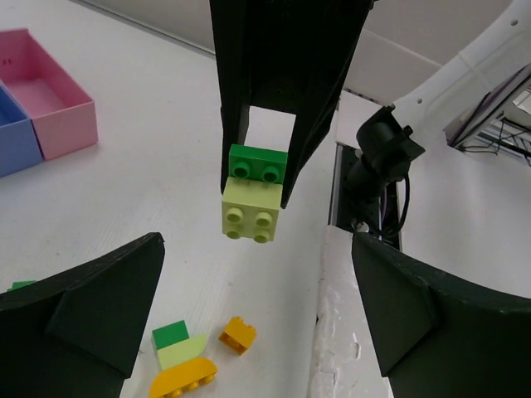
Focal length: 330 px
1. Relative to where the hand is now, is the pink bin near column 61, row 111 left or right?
Left
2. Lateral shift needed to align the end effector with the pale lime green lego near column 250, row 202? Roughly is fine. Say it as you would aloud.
Left four millimetres
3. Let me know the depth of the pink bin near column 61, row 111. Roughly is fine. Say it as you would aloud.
Three hundred seventy-eight millimetres
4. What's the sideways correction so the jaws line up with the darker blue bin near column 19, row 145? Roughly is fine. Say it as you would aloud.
Left two hundred eighty millimetres
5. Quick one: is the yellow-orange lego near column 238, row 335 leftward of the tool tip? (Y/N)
Y
